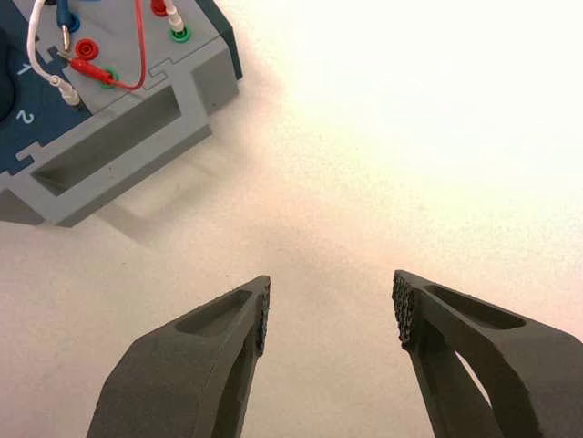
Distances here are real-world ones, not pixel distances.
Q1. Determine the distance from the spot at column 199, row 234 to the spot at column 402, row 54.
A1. I'd say 24.9 cm.

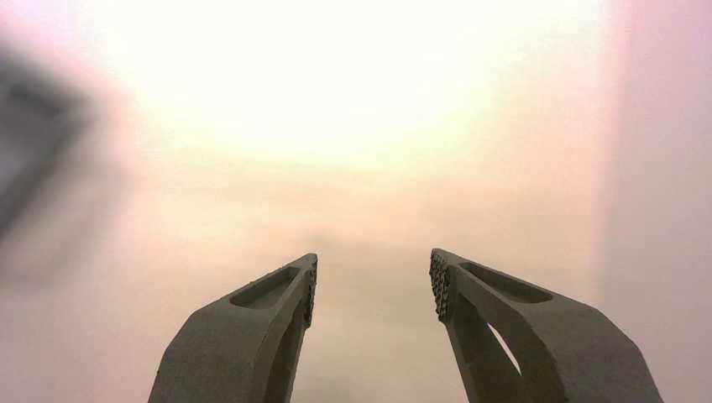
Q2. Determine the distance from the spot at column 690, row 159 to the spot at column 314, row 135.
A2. I'd say 39.5 cm.

